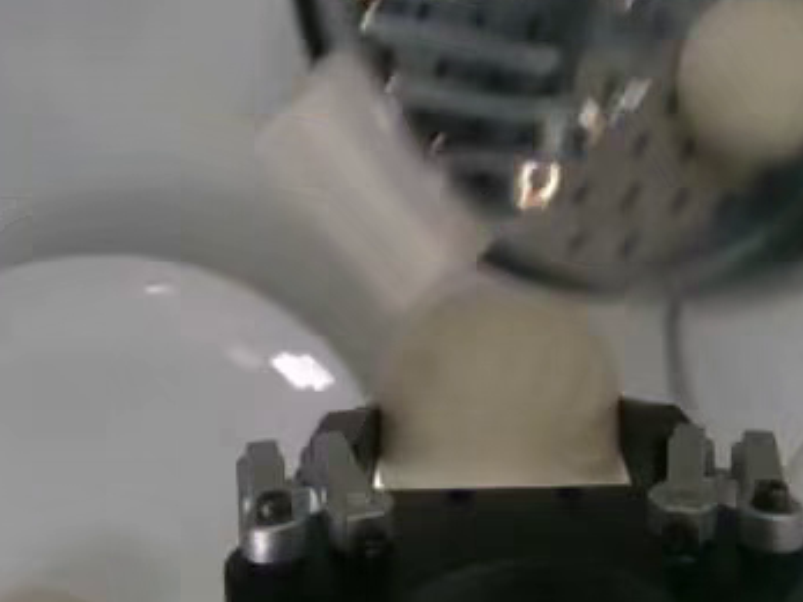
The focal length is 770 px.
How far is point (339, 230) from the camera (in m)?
0.267
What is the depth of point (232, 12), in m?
0.442
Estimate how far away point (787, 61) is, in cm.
32.7
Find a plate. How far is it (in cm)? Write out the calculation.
Position in the image: (10, 466)
Endpoints: (51, 263), (53, 589)
Span in pixels = sqrt((53 - 51)^2 + (589 - 263)^2) = 326 px
Actual span ≈ 17.8 cm
Distance = focal length * actual span / span in pixels = 770 * 17.8 / 326 = 42.0 cm
